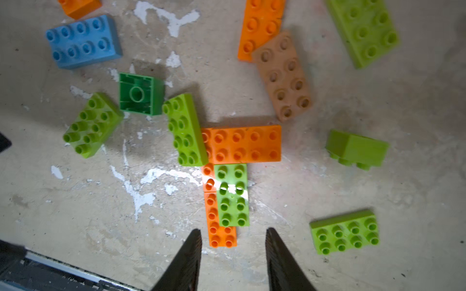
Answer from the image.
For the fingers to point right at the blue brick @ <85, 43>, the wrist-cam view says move up.
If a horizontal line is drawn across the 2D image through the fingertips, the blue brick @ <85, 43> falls above it.
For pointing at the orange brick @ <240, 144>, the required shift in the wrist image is up.
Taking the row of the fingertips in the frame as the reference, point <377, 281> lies below it.
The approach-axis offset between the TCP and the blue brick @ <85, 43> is 108 millimetres.
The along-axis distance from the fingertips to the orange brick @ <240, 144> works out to 73 millimetres.
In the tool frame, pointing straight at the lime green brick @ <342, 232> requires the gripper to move down.
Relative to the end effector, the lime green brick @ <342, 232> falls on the right.
